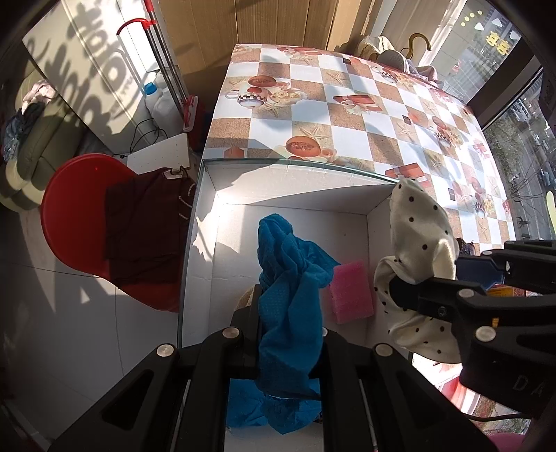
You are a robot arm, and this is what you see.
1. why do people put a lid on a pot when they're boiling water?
a lid traps the heat so the water boils faster.
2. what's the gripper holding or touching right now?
it's holding a crumpled blue cloth.
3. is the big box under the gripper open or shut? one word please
open
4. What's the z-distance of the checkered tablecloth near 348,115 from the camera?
Depth: 32.0 cm.
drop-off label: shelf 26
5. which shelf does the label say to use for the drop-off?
the label says to use shelf 26.
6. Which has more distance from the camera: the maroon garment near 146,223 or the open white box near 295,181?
The maroon garment is more distant.
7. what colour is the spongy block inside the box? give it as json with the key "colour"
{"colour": "pink"}
